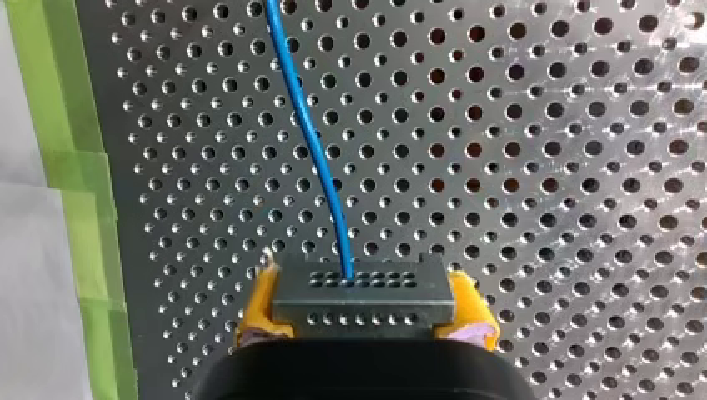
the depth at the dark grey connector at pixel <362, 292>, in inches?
About 4.4 inches.
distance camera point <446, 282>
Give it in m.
About 0.114 meters.
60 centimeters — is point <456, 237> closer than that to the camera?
Yep.
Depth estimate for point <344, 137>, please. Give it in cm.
About 29.3 centimeters.
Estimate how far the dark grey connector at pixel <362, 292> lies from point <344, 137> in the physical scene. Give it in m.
About 0.192 meters.
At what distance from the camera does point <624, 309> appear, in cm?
About 28.6 centimeters.
